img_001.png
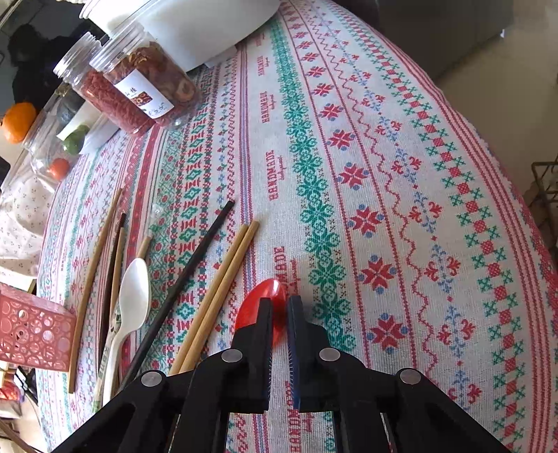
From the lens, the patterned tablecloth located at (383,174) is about 130 mm away.
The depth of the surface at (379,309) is 107 mm.
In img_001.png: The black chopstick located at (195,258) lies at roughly 158 mm from the camera.
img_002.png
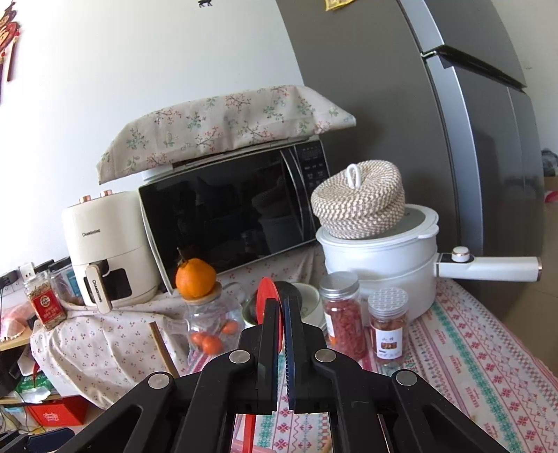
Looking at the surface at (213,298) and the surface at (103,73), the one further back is the surface at (103,73).
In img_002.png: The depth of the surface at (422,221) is 395 mm.
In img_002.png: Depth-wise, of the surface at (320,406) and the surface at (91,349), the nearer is the surface at (320,406).
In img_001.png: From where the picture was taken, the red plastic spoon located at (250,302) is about 123 mm away.
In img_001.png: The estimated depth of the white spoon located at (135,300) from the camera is 158 mm.
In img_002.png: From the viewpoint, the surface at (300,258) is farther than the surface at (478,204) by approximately 249 mm.
